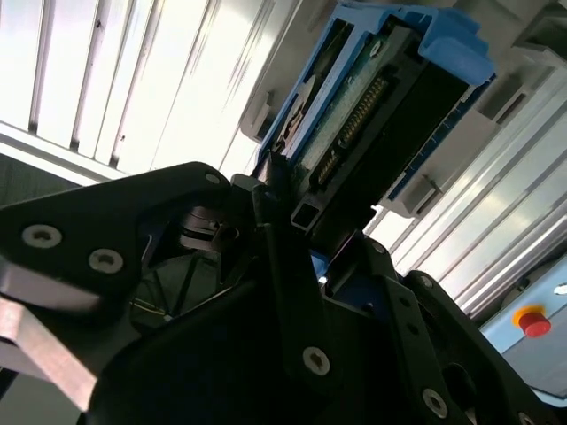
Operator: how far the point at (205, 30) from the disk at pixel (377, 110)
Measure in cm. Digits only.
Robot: 24.5
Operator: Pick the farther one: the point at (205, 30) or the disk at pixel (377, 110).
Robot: point at (205, 30)
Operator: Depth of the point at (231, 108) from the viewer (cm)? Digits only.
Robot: 32.9
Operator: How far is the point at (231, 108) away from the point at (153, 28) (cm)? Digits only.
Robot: 9.1
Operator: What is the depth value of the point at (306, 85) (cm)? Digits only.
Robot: 19.5
